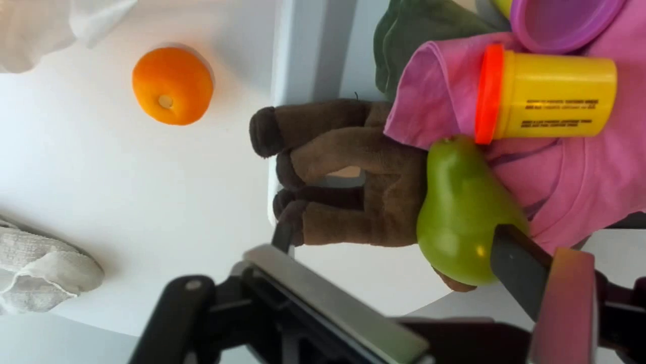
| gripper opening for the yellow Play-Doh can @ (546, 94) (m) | 0.039 |
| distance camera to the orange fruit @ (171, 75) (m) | 0.370 |
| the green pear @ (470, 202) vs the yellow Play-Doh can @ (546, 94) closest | yellow Play-Doh can |
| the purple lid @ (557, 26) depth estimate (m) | 0.185 |
